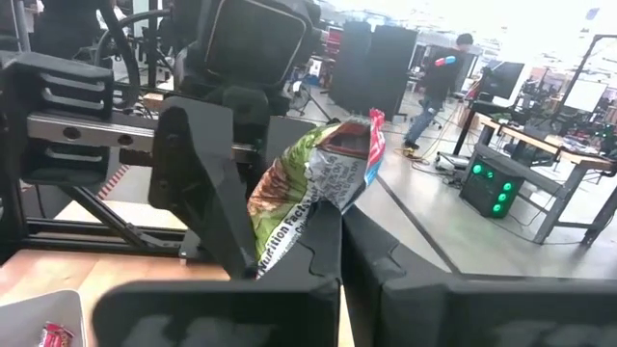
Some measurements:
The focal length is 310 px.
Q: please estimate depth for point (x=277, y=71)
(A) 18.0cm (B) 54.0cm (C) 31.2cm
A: (A)
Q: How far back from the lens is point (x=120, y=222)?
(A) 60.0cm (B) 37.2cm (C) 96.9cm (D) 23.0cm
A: (A)
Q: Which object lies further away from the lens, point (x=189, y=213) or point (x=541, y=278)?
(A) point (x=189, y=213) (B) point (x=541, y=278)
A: (B)
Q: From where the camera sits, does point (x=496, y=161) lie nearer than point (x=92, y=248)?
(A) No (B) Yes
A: (A)
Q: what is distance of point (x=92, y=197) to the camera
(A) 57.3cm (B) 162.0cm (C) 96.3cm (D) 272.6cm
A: (A)
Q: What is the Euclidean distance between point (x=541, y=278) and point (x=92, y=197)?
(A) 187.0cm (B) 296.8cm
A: (B)
